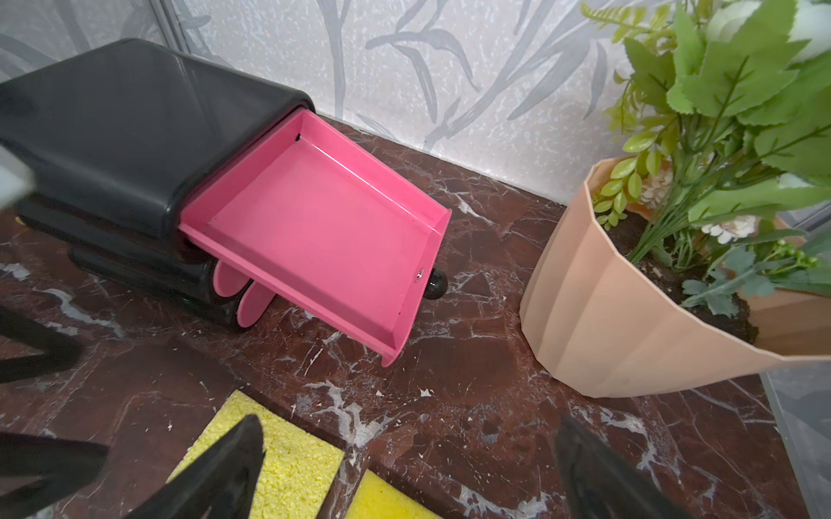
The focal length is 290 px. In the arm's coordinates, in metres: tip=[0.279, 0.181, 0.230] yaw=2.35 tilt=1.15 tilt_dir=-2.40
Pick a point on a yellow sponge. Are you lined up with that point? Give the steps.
Yellow sponge: pixel (301, 462)
Spot straight below the gripper: (385, 483)
Error right in the picture ≈ -0.075 m
Error up in the picture ≈ 0.012 m
Picture right, in the arm's axes = (cos(yaw), sin(yaw)) = (cos(2.35), sin(2.35)) = (-0.703, 0.711)
Picture up, in the arm's axes = (-sin(yaw), cos(yaw)) = (-0.711, -0.703)
Move = error right × picture right + error up × picture up = -0.075 × (-0.703, 0.711) + 0.012 × (-0.711, -0.703) = (0.044, -0.062) m
Goal = tip + move = (0.279, 0.181) + (0.044, -0.062) = (0.323, 0.119) m
Distance to move = √(0.044² + (-0.062)²) = 0.076 m
Lined up (within 0.02 m)? 0.076 ≥ 0.02, so no
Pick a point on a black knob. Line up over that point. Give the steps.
Black knob: pixel (436, 283)
Spot straight below the gripper: (385, 483)
Error right in the picture ≈ 0.040 m
Error up in the picture ≈ 0.149 m
Picture right, in the arm's axes = (cos(yaw), sin(yaw)) = (cos(2.35), sin(2.35)) = (-0.703, 0.711)
Picture up, in the arm's axes = (-sin(yaw), cos(yaw)) = (-0.711, -0.703)
Move = error right × picture right + error up × picture up = 0.040 × (-0.703, 0.711) + 0.149 × (-0.711, -0.703) = (-0.134, -0.076) m
Goal = tip + move = (0.279, 0.181) + (-0.134, -0.076) = (0.145, 0.105) m
Distance to move = √((-0.134)² + (-0.076)²) = 0.154 m
Lined up already (within 0.02 m)? 0.154 ≥ 0.02, so no
